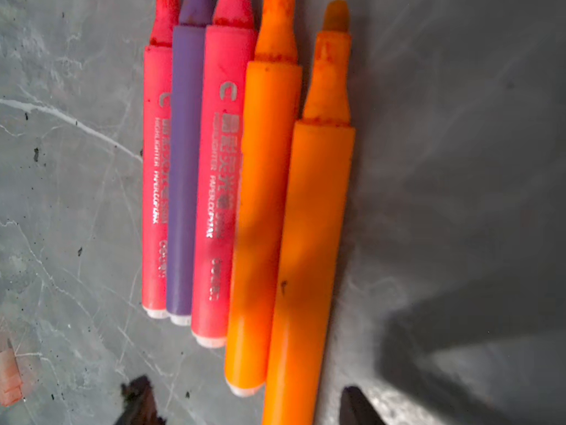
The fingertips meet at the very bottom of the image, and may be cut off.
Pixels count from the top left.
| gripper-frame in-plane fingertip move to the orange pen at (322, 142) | 1.9 cm right / 5.9 cm up |
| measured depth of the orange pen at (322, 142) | 8.8 cm |
